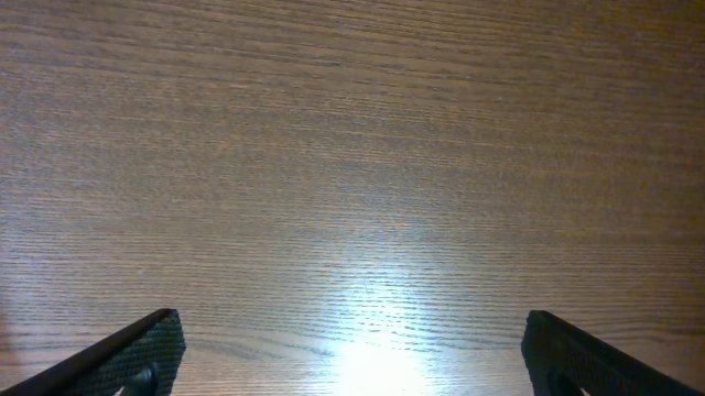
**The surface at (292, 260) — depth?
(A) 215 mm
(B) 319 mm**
(A)

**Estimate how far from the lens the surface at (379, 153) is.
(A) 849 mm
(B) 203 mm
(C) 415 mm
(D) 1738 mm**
(B)

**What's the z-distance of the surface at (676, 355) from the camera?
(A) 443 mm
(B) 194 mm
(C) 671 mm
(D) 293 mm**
(D)

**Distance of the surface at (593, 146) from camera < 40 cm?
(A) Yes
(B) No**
(A)

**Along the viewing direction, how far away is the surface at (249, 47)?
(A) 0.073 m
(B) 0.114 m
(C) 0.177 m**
(C)

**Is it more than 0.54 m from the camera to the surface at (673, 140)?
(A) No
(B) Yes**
(A)

